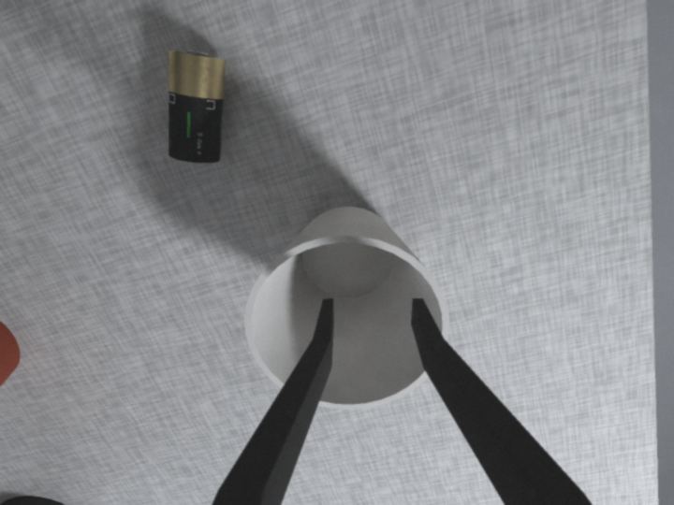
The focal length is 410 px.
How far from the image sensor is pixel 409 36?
0.204 m

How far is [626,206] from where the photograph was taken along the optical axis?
9.21 inches

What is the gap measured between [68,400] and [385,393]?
253 millimetres

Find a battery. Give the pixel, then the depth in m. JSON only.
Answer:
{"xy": [195, 106], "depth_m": 0.196}

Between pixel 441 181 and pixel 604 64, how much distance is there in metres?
0.096

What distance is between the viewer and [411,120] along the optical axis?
220 millimetres

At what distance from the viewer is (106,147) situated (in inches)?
9.10

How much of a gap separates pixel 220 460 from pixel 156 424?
0.189 ft

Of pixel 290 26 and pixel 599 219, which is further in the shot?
pixel 599 219

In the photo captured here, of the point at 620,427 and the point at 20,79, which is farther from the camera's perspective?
the point at 620,427

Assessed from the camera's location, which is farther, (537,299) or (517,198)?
(537,299)

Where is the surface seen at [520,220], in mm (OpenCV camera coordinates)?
(107, -19, 239)

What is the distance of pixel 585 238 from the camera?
242 millimetres

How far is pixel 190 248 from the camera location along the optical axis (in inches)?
9.99

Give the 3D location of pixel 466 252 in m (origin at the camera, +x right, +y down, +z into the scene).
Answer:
(0.078, 0.000, 0.248)

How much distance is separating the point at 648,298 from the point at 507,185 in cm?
12.1

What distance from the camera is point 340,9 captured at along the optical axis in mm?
201

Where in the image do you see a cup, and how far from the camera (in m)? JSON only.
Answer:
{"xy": [361, 308], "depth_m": 0.248}

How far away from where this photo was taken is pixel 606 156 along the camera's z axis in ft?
0.734
